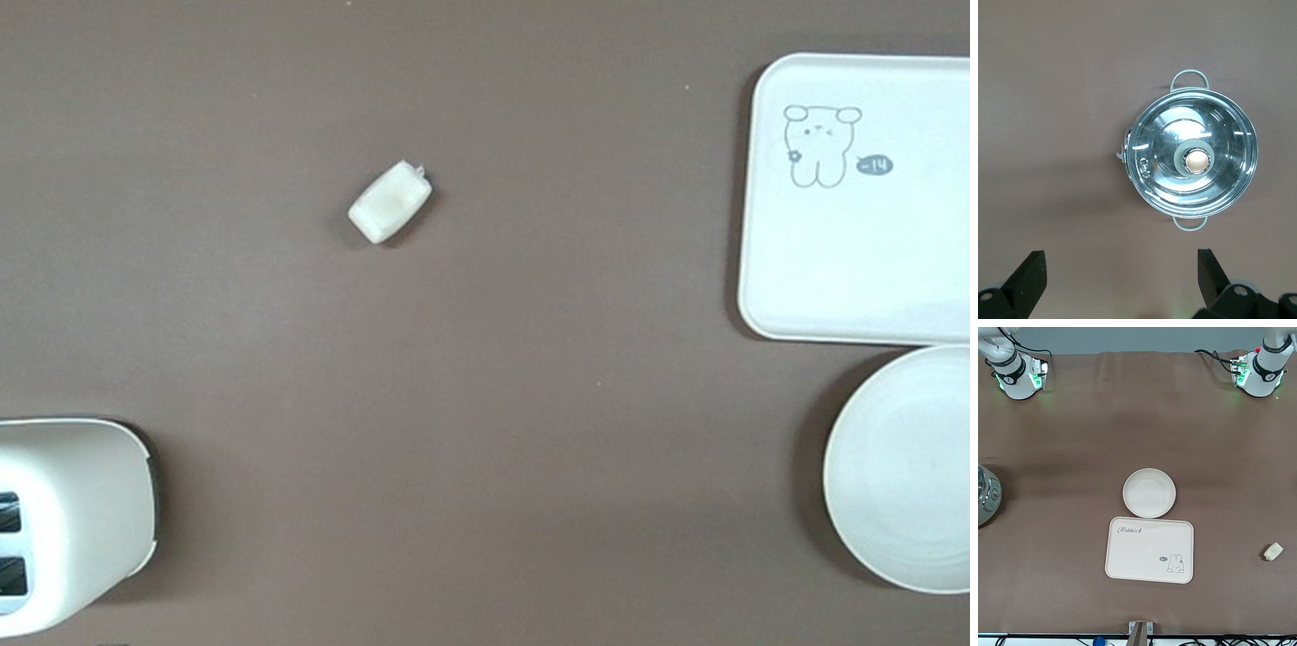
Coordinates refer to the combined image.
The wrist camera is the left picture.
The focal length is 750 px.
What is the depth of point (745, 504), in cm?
61.5
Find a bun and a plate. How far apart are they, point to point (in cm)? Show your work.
Bun: pixel (390, 203), depth ≈ 58.4 cm
Plate: pixel (928, 492), depth ≈ 60.7 cm
Offset across the image ≈ 49.7 cm
Depth offset = 60.7 - 58.4 = 2.3 cm
Total distance = √(offset across the image² + depth offset²) = √(49.7² + 2.3²) = 49.8 cm
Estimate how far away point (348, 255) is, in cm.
61.1
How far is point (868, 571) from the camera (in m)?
0.62
